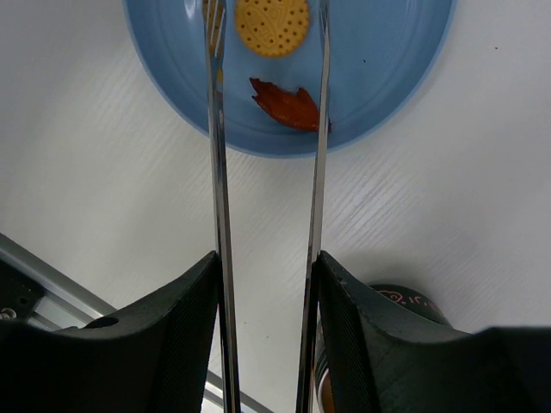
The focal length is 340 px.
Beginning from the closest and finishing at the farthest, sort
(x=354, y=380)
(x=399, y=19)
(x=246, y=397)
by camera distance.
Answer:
(x=354, y=380) → (x=399, y=19) → (x=246, y=397)

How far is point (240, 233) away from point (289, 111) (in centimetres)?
10.7

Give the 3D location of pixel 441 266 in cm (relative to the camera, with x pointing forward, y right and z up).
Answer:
(28.0, 13.8, -4.7)

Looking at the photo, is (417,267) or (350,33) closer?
(350,33)

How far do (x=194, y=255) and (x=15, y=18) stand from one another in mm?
213

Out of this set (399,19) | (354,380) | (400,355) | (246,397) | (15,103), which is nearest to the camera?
(400,355)

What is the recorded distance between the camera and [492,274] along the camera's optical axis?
0.919 ft

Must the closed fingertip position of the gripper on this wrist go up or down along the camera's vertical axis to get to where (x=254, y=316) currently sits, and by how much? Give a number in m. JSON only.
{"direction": "down", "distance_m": 0.077}

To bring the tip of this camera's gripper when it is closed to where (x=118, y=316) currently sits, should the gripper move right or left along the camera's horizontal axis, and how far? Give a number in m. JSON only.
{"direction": "left", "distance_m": 0.033}

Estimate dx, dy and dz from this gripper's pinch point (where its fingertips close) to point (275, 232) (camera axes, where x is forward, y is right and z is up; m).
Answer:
(0.127, 0.003, 0.001)

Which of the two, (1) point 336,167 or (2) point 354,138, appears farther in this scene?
(1) point 336,167

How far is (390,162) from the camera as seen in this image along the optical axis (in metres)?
0.254

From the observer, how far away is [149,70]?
0.213 m

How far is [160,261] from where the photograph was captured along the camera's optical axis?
0.954 ft

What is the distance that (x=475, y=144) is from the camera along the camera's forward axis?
24.6 cm

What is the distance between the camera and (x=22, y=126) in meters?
0.257

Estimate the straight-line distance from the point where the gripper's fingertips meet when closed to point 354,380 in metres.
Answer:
0.077

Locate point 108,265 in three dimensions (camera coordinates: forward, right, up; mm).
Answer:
(295, -147, -49)

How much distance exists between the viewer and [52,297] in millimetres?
308

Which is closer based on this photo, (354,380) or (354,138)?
(354,380)

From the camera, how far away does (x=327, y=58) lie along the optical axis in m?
0.225

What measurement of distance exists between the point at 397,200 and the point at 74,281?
0.290 metres

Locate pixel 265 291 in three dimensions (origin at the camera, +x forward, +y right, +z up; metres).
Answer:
(0.296, -0.009, -0.072)

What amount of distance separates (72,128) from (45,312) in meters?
0.180

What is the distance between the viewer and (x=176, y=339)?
76 millimetres

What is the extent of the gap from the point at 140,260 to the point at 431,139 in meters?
0.255

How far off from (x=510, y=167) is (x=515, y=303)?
0.403ft
